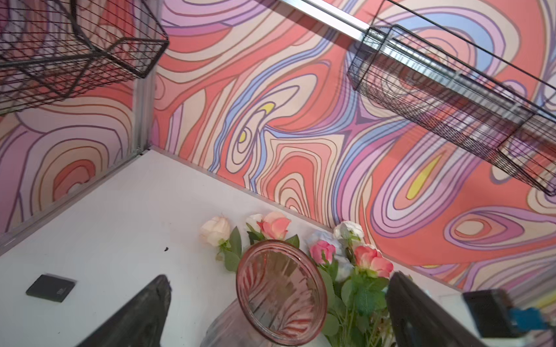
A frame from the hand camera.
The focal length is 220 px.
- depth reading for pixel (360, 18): 17 in
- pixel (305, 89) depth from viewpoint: 20 in
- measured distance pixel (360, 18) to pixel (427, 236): 23 in
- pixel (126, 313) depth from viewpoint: 3 in
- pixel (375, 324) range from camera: 17 in
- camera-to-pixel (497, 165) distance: 18 in
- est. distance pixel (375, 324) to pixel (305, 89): 19 in
